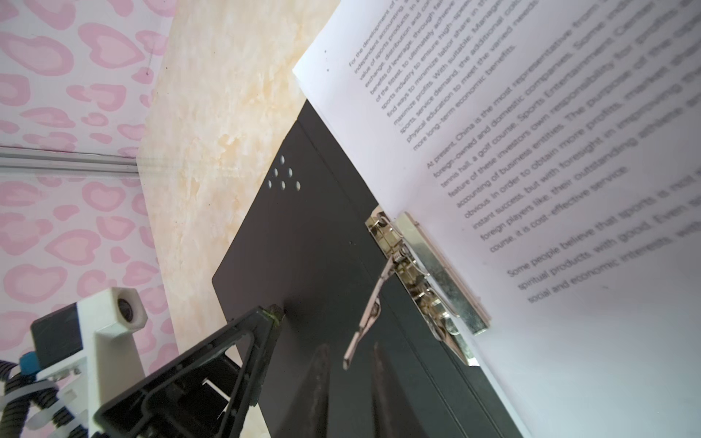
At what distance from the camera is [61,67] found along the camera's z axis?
1.278 ft

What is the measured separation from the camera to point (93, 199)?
54.7 cm

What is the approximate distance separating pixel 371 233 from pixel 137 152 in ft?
2.28

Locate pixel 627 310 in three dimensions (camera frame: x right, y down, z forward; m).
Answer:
(0.107, 0.033, 0.094)

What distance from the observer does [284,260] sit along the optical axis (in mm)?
230

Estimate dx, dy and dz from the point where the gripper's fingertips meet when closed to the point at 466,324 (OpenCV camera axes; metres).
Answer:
(0.064, 0.002, 0.038)

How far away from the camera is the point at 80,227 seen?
0.52 m

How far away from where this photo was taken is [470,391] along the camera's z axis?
13.4 centimetres

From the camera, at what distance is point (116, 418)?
0.11 m

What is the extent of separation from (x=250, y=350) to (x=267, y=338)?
11mm

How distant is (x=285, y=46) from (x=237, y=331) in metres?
0.21

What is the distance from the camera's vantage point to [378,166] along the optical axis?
15.6cm

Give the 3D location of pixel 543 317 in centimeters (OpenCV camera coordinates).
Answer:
(8.8, 4.1, 11.1)

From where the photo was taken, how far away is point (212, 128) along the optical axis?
0.31m

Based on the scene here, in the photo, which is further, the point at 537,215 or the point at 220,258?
the point at 220,258

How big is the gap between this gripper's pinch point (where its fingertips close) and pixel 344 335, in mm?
101

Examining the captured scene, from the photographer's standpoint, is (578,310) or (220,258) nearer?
(578,310)

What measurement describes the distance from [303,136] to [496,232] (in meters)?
0.15

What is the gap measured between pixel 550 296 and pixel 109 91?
67.5 centimetres

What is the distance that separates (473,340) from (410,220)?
6.8 cm

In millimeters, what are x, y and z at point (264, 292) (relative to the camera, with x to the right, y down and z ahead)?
(-87, 72, 257)

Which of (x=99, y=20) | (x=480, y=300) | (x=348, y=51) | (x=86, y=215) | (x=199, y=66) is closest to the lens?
(x=480, y=300)

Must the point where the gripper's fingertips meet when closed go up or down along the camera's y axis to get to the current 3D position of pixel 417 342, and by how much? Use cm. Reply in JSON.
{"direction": "down", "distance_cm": 2.0}

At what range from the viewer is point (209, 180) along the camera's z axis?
1.066ft

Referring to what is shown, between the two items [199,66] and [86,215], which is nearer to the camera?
[199,66]

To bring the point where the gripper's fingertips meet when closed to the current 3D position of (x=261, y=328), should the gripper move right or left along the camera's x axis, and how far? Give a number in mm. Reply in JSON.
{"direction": "left", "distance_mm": 50}

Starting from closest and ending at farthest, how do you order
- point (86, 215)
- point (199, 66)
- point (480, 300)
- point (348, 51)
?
point (480, 300) → point (348, 51) → point (199, 66) → point (86, 215)
